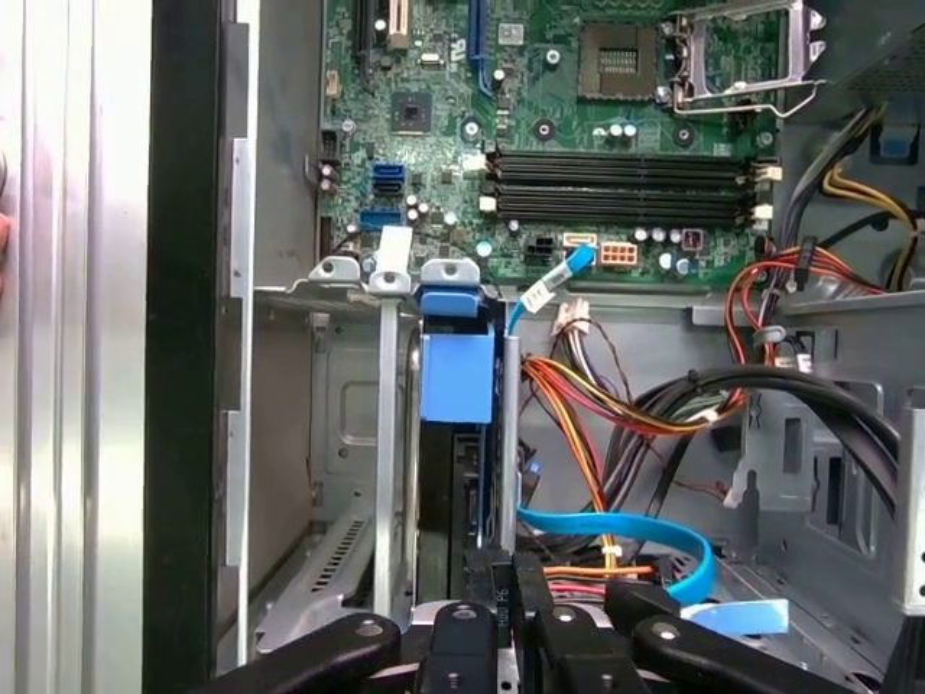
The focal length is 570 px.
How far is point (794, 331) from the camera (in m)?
0.28
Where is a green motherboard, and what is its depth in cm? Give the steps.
Location: (502, 129)
Edge pixels: (321, 143), (775, 143)
Span in pixels = 775 - 321 = 454 px
Actual span: about 24.5 cm
Depth = focal length * actual span / span in pixels = 570 * 24.5 / 454 = 30.8 cm
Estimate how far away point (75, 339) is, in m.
0.33
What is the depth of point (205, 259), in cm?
15.5
